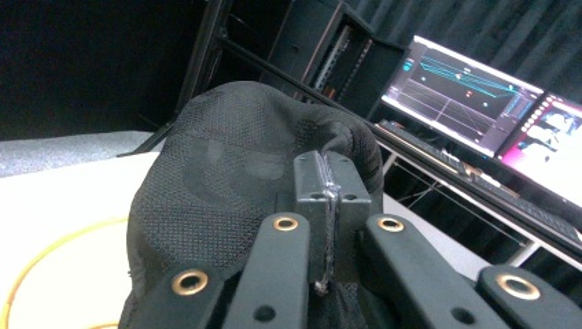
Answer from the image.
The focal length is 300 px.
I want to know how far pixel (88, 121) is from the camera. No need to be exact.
141 cm
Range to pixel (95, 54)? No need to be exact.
123 cm
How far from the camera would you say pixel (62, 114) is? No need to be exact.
130 cm
